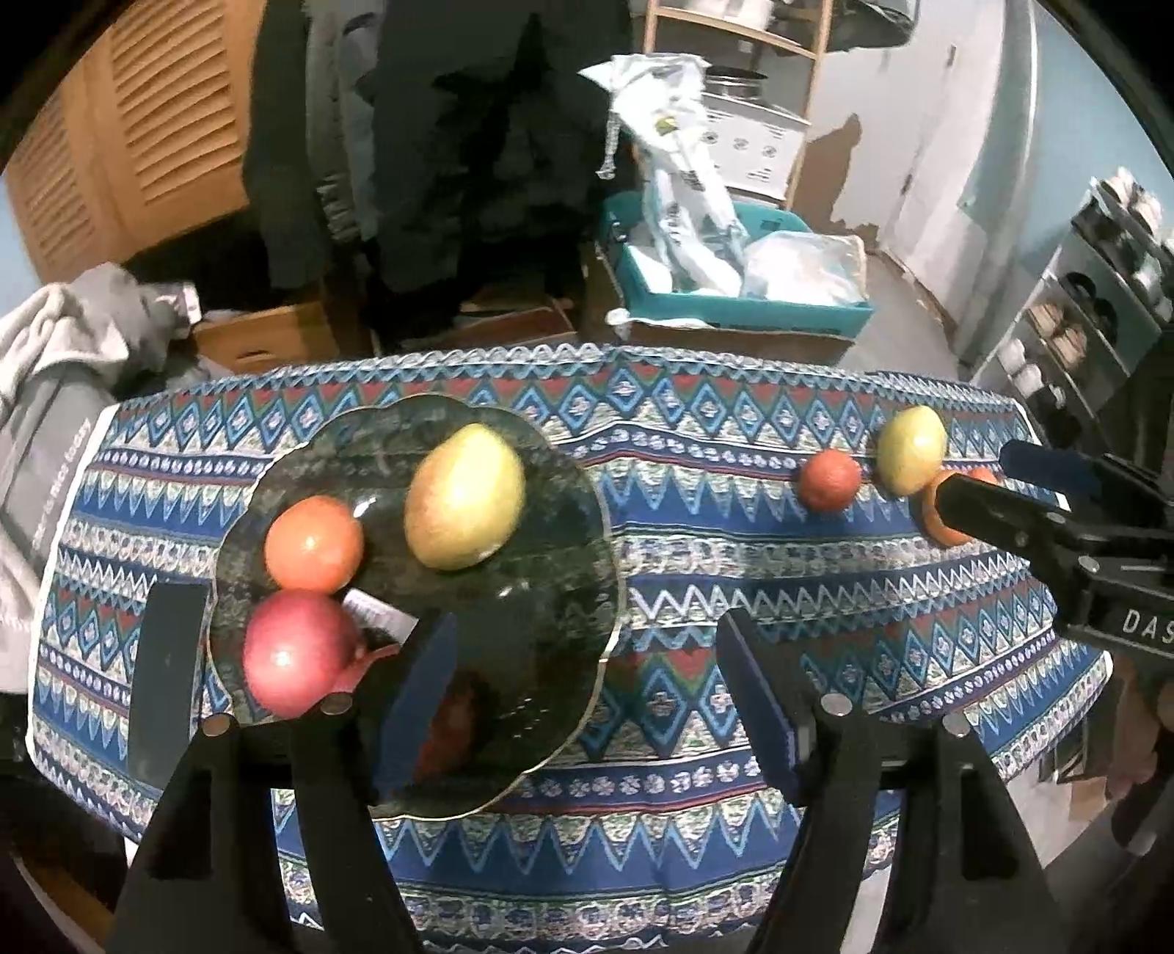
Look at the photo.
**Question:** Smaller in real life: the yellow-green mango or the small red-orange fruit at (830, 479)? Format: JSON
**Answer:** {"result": "small red-orange fruit"}

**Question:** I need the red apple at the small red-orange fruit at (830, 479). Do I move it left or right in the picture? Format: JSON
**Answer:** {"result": "right"}

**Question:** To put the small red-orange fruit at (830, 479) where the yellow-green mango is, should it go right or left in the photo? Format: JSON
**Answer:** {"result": "left"}

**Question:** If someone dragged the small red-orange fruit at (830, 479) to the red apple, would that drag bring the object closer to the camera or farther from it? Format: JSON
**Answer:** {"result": "closer"}

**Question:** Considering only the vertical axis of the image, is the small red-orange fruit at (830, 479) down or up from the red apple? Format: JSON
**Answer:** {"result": "up"}

